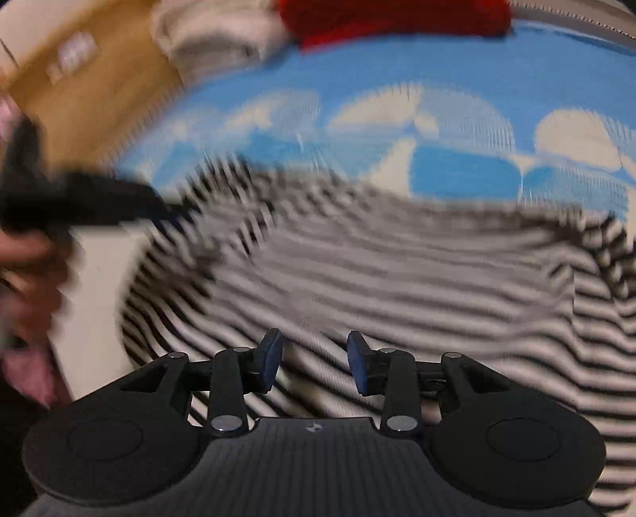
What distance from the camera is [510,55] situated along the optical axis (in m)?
0.372

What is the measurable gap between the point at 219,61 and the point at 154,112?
0.352 metres

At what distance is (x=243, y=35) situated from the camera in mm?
643

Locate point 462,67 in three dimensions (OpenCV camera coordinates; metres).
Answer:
(0.259, -0.353, 0.393)

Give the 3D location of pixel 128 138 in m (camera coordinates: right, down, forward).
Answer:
(-0.721, -0.493, 0.900)

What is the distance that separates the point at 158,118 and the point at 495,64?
104.5 cm

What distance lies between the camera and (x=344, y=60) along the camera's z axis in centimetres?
54.8

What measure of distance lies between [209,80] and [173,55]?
0.662 feet

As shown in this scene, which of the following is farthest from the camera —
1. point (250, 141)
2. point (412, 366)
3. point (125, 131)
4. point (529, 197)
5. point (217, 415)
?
point (125, 131)

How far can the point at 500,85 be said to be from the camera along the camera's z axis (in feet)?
1.101

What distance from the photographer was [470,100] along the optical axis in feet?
1.113

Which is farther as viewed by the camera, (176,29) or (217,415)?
(176,29)

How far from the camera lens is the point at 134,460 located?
39 mm

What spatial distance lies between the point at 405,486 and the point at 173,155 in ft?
2.374

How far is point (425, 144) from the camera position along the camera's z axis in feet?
1.063

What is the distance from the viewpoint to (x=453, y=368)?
0.266 feet

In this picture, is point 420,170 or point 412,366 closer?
point 412,366
